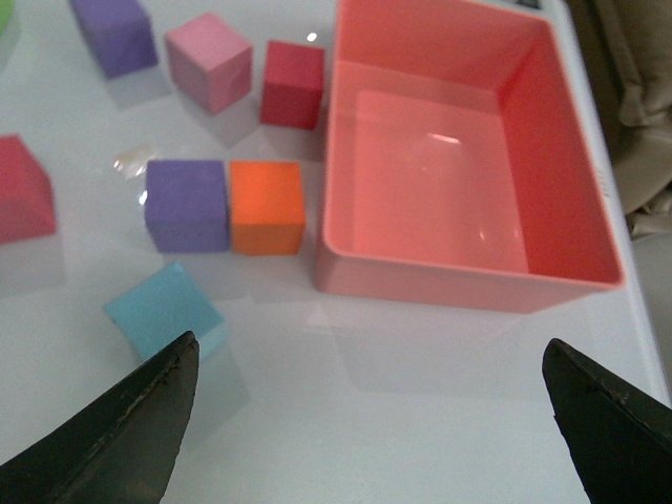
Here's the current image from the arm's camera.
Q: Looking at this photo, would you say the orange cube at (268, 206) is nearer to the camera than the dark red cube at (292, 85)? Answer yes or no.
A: yes
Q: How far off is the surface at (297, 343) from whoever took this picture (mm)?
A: 352 millimeters
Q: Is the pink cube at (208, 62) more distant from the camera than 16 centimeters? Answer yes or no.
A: yes
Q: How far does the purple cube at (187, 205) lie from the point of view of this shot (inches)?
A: 12.1 inches
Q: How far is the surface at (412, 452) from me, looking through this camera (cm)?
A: 33.3 centimeters
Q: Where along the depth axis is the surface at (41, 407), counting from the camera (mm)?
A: 300 millimeters
